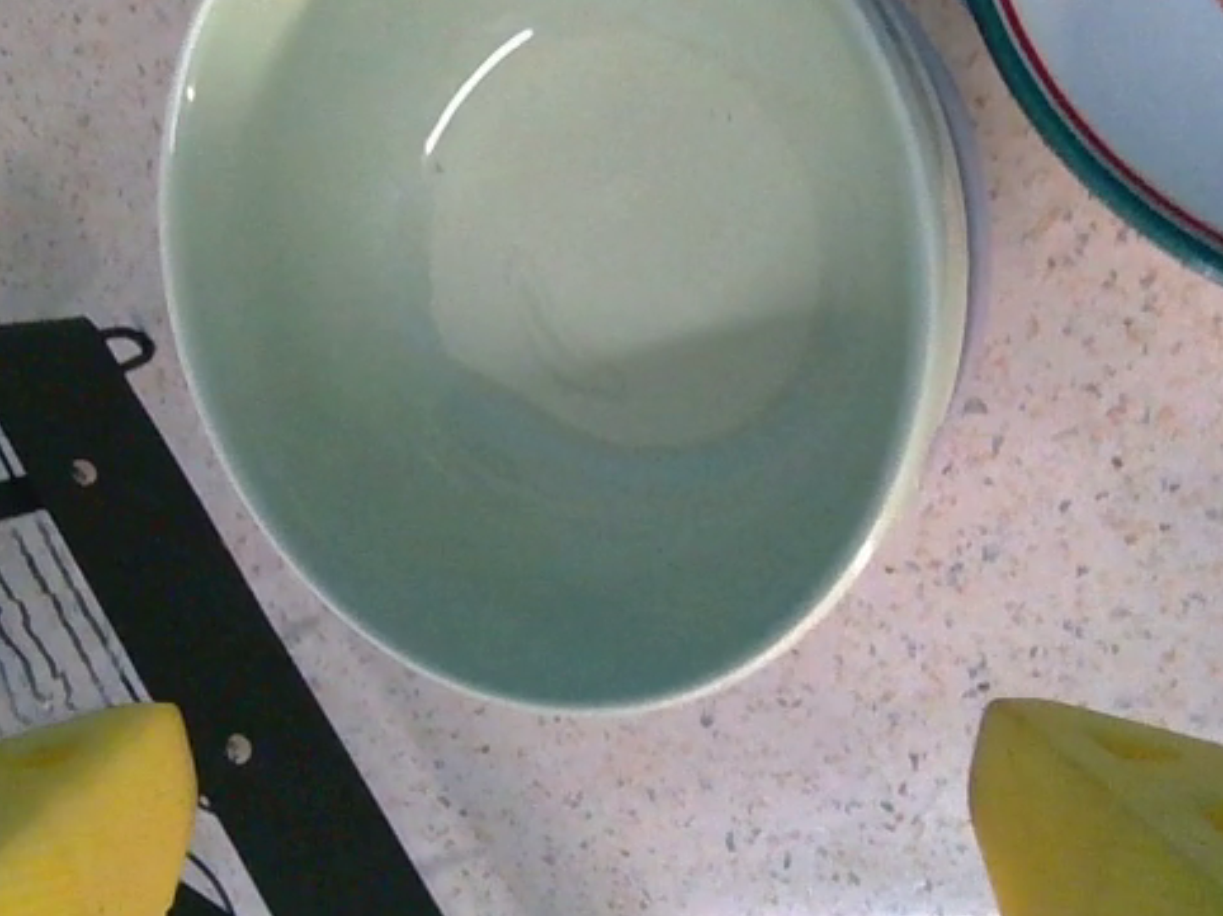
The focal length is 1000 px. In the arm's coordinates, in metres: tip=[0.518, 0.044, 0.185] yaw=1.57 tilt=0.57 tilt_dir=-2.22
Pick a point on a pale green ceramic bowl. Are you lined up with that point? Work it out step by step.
Pale green ceramic bowl: pixel (562, 247)
Spot straight below the gripper: (890, 446)
Gap right in the picture: about -0.077 m
Gap up in the picture: about 0.049 m
Picture right, in the arm's axes = (cos(yaw), sin(yaw)) = (cos(1.57), sin(1.57)) = (0.001, 1.000)
Picture up, in the arm's axes = (-sin(yaw), cos(yaw)) = (-1.000, 0.001)
Move = gap right * picture right + gap up * picture up = -0.077 * (0.001, 1.000) + 0.049 * (-1.000, 0.001) = (-0.049, -0.077) m
New position = tip + move = (0.518, 0.044) + (-0.049, -0.077) = (0.469, -0.033) m
Length of the move = sqrt((-0.049)^2 + (-0.077)^2) = 0.091 m
Lined up (within 0.02 m)? 0.091 >= 0.02, so no
